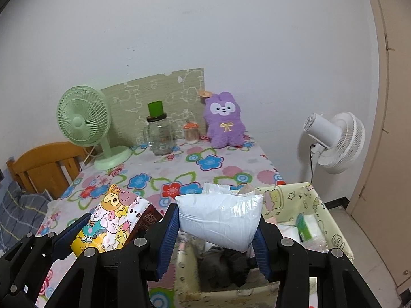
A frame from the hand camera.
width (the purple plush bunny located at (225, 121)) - 0.126 m
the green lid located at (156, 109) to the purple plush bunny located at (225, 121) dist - 0.239 m
